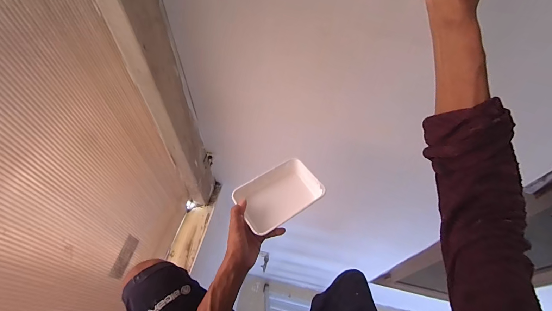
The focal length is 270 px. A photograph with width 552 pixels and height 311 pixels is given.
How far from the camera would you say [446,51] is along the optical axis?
1.003 feet

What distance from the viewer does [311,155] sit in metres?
1.97

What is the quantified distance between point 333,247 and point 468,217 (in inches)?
69.24

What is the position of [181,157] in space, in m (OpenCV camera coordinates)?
(-0.290, 0.005, 0.830)

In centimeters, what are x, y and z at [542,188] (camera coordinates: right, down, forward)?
(69.3, 8.6, 70.6)

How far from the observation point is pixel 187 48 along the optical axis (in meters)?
0.59

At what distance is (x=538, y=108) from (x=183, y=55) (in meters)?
0.84

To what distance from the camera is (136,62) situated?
508 millimetres

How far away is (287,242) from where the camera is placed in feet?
6.94

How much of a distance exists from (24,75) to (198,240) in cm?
72.4

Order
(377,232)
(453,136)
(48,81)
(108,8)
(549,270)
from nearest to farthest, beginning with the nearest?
(453,136) < (48,81) < (108,8) < (549,270) < (377,232)

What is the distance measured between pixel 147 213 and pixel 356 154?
1.43m

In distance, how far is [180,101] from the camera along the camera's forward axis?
0.65m

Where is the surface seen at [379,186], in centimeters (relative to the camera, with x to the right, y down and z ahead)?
(68.2, 20.1, 179.1)

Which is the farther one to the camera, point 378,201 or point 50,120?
point 378,201

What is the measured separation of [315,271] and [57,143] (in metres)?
1.92

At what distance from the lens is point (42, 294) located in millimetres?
443

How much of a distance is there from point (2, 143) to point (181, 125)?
1.186ft

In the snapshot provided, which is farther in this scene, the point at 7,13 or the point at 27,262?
the point at 27,262

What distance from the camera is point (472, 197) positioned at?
0.972ft

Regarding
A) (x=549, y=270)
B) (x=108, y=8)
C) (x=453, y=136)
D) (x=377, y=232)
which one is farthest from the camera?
(x=377, y=232)

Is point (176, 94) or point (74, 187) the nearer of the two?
point (74, 187)

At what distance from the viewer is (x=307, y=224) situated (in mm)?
2046
